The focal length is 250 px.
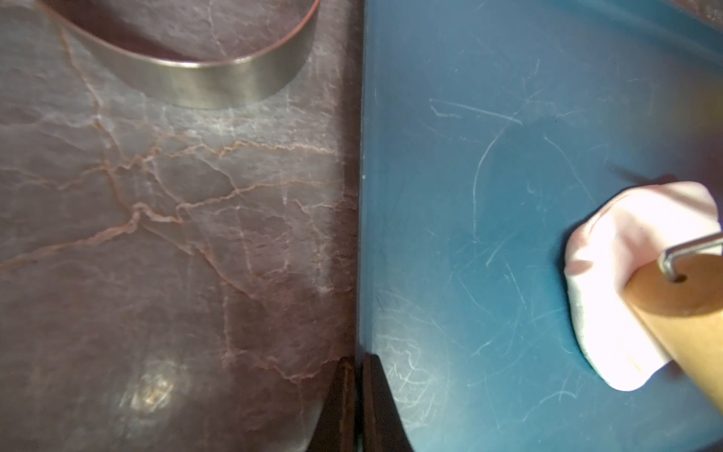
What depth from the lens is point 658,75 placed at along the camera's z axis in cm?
15.5

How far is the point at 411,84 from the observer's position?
0.106 meters

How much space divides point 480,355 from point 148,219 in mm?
135

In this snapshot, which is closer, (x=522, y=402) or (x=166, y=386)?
(x=166, y=386)

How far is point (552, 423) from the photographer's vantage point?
11.9cm

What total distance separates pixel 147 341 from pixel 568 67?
215mm

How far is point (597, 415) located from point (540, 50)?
17.5cm

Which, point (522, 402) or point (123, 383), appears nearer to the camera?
point (123, 383)

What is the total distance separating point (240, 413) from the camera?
0.292ft

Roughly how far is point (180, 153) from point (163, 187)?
0.012 m

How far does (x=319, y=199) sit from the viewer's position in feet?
0.327

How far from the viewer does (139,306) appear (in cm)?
8.1

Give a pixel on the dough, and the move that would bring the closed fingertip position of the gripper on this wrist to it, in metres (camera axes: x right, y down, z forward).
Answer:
(610, 281), offset (0.121, -0.024, 0.027)

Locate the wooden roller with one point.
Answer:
(684, 309)

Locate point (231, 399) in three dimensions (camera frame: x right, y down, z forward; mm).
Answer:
(-44, 57, 88)

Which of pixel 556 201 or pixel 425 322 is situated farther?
pixel 556 201

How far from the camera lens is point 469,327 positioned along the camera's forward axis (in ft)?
0.356

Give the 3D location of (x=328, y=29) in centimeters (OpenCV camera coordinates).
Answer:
(-1.2, -7.4, 10.3)

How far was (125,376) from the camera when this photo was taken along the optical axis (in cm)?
8.0
